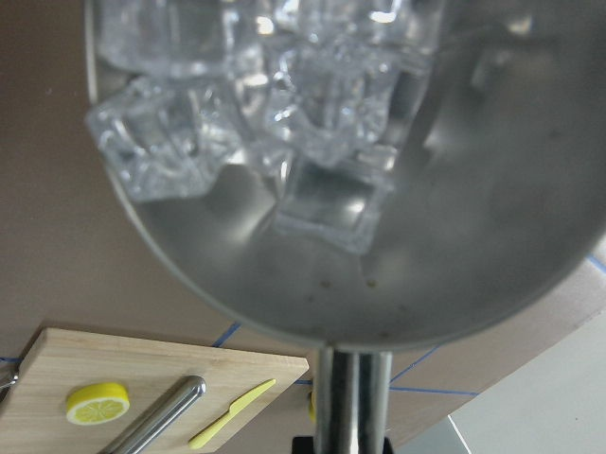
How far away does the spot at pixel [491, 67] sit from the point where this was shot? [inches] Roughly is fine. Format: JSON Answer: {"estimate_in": 5}
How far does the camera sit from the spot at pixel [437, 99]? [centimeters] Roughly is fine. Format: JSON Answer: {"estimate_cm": 14}
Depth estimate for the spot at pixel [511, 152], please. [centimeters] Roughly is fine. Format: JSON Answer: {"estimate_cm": 13}
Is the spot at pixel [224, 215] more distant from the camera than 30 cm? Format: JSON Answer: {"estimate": false}
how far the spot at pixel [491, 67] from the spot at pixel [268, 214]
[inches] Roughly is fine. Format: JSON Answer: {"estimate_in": 3}
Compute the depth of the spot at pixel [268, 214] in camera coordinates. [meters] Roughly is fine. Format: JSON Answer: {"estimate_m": 0.14}
